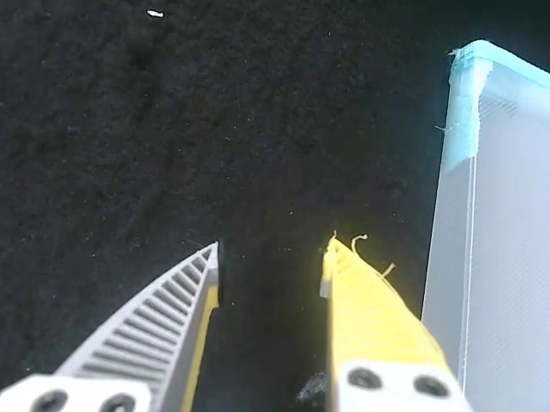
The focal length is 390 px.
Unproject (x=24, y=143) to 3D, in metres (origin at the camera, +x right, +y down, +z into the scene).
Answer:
(-0.108, -0.027, 0.167)

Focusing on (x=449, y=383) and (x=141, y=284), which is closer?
(x=449, y=383)

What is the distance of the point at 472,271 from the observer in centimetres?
19.6

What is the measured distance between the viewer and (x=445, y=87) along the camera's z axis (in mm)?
220

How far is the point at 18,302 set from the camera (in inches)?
5.98

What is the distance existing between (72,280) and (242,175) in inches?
3.29

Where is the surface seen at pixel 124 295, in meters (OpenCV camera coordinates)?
(-0.061, 0.036, 0.160)

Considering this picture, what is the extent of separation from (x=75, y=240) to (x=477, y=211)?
0.626 feet

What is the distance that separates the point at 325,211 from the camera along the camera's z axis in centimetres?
18.7

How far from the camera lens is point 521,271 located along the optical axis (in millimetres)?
202

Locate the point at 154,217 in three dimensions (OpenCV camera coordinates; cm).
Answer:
(-5.3, 0.5, 17.0)

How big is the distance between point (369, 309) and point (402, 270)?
94 millimetres

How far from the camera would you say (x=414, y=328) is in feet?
0.305

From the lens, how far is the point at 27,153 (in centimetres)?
16.6

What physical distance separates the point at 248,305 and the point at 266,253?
0.078ft

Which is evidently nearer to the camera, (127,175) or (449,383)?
(449,383)

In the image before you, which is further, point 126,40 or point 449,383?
point 126,40

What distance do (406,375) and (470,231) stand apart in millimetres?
139

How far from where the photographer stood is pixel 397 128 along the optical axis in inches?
8.14

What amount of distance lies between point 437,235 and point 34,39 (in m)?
0.213

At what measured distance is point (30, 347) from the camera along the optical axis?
149mm
